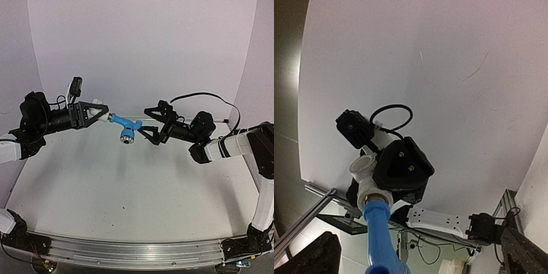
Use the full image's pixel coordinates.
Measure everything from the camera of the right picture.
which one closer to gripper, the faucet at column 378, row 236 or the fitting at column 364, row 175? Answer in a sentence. If you compare the faucet at column 378, row 236 and the fitting at column 364, row 175, the one nearest the gripper jaws is the faucet.
